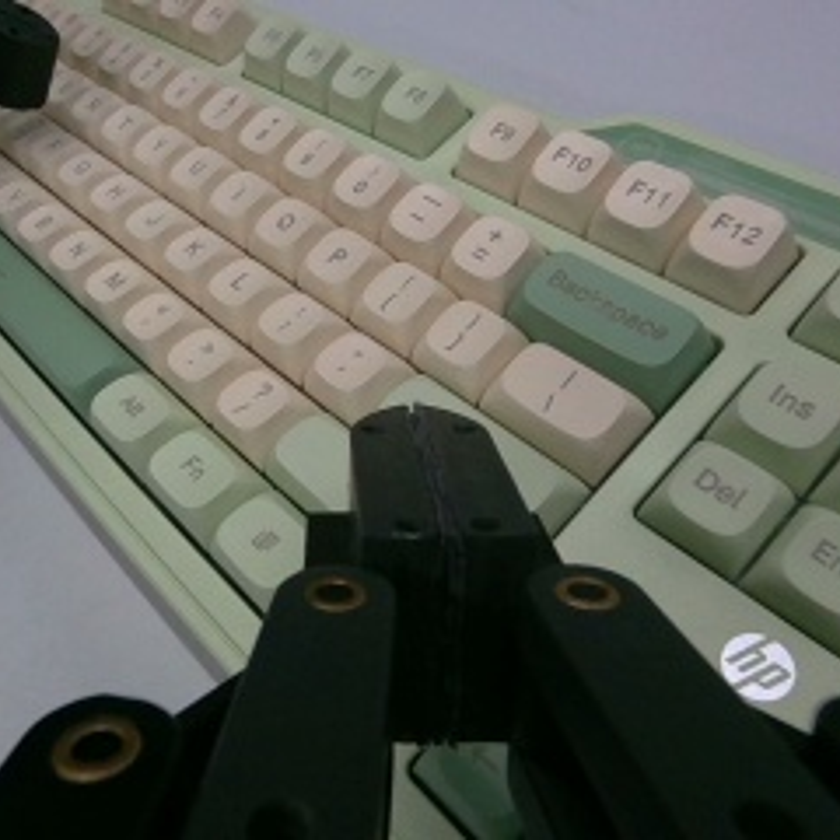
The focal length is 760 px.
Along whichever side is longest, how long is the Enter key? Tell me briefly.
=> It measures roughly 3.6 cm.
Estimate the Enter key's real width, not how big it looks in the image. Tell me briefly.
=> My estimate is 1.8 cm.
For this image, determine the depth of the green space bar at 82,358. Tell me briefly.
=> About 17.4 cm.
